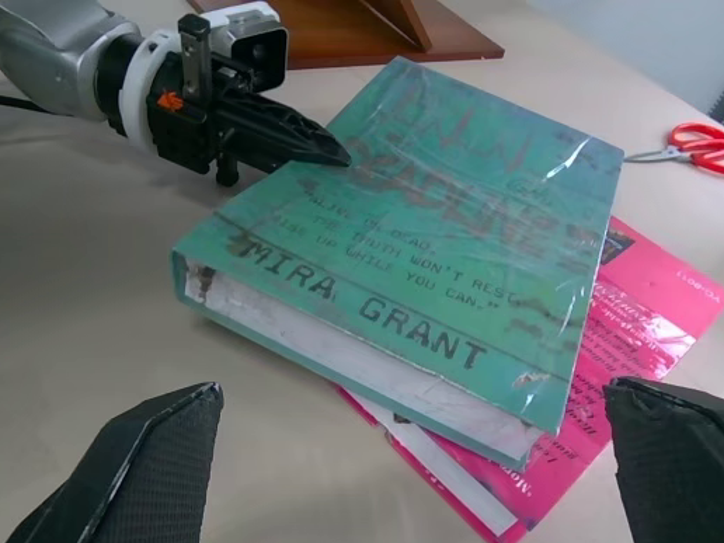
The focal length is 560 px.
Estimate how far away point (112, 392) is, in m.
0.229
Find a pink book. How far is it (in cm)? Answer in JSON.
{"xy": [654, 305], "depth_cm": 30.1}
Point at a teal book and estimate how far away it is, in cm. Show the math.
Position in the image: (423, 272)
Edge pixels: (274, 174), (585, 317)
Size in the image = sqrt((585 - 274)**2 + (317 - 174)**2) = 342 px
True size ~ 16.0 cm
Distance from the camera = focal length * true size / size in the image = 560 * 16.0 / 342 = 26.2 cm
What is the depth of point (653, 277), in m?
0.315
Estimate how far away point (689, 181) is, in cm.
48.0
